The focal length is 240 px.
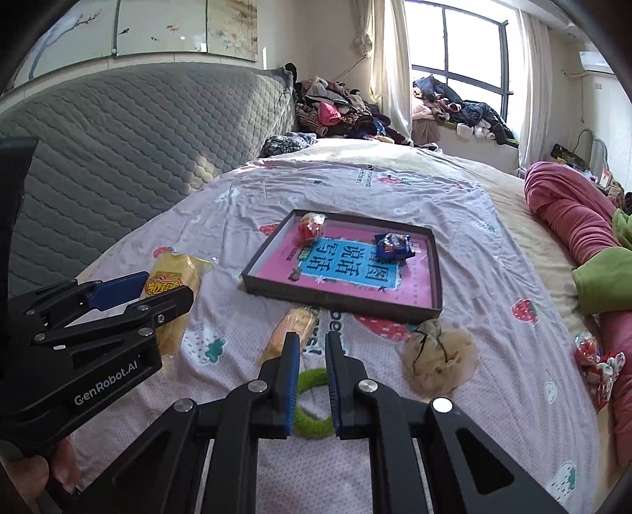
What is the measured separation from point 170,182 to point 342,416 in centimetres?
89.1

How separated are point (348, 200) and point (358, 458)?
56.3cm

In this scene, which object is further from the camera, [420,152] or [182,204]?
[420,152]

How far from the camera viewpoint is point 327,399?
0.232 meters

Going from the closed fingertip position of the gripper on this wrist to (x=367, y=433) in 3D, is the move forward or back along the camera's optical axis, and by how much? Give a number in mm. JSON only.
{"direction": "back", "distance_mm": 67}

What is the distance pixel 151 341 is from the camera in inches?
3.19

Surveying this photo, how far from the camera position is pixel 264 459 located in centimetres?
17.8

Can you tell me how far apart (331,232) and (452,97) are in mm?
2976

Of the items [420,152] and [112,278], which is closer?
[112,278]

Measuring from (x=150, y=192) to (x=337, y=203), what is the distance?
0.598 m

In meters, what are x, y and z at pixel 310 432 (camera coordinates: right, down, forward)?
(-0.003, 0.143, 0.189)

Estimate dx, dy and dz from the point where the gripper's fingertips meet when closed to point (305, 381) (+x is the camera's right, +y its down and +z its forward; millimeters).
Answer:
(-9, 73, 107)

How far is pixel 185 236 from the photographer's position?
507 mm

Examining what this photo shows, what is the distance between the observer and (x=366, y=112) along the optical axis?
1729mm

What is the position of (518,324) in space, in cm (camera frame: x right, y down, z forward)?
(33.0, 7.7, 28.1)

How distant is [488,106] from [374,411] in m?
3.369

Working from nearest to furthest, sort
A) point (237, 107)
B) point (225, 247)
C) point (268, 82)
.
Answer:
point (225, 247) → point (237, 107) → point (268, 82)

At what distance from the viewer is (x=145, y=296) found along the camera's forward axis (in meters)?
0.146

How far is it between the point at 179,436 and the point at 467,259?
510mm

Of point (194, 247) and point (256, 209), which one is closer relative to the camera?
point (194, 247)

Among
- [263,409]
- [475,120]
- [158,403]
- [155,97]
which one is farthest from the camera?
[475,120]

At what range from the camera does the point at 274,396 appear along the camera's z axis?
2.89 inches

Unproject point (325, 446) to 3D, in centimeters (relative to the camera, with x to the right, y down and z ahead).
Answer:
(1.2, 16.2, 19.0)

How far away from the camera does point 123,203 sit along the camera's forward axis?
53.4 cm

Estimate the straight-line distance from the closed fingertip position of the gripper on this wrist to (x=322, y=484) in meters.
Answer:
0.152

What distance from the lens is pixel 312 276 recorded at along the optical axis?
398 millimetres

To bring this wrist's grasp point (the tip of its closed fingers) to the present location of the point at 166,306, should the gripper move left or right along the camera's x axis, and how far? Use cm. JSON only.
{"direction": "left", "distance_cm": 8.7}
